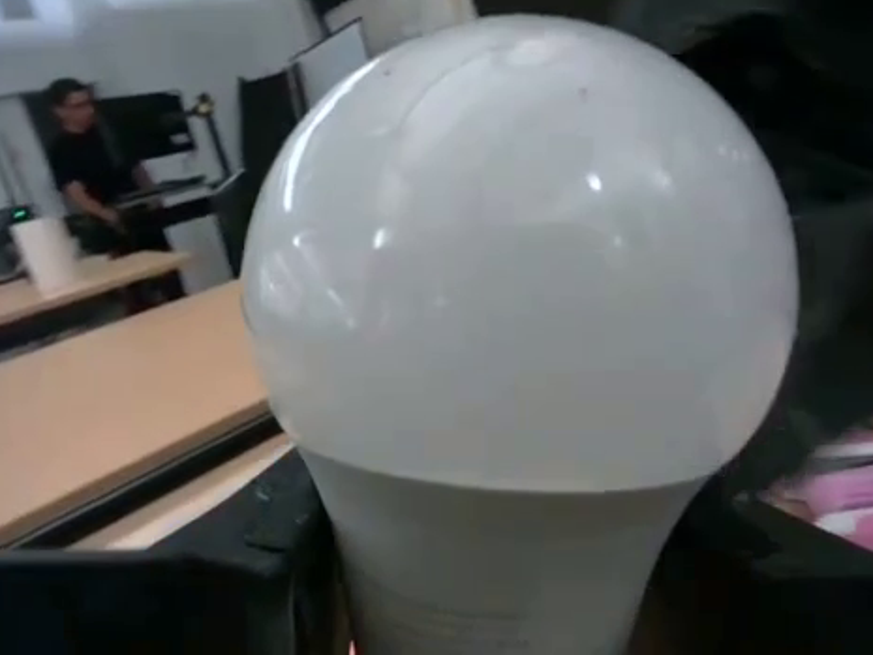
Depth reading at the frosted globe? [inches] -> 2.3 inches
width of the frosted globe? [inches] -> 2.4 inches
